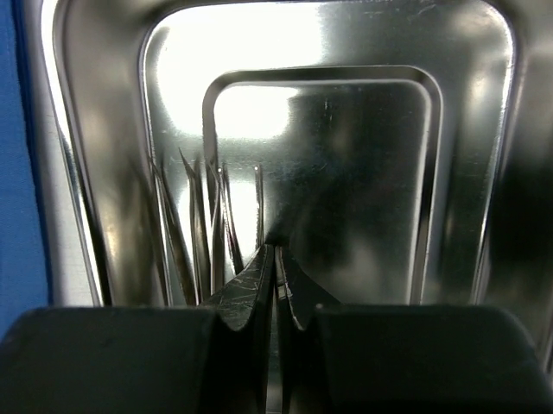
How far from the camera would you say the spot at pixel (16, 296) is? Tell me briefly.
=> The camera sees the spot at pixel (16, 296) at a depth of 16.9 cm.
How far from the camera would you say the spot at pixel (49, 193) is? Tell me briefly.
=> The camera sees the spot at pixel (49, 193) at a depth of 15.2 cm.
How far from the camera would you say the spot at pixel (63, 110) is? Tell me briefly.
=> The camera sees the spot at pixel (63, 110) at a depth of 9.9 cm.
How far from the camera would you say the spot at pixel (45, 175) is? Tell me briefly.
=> The camera sees the spot at pixel (45, 175) at a depth of 15.0 cm.
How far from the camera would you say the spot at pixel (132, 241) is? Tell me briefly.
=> The camera sees the spot at pixel (132, 241) at a depth of 13.5 cm.
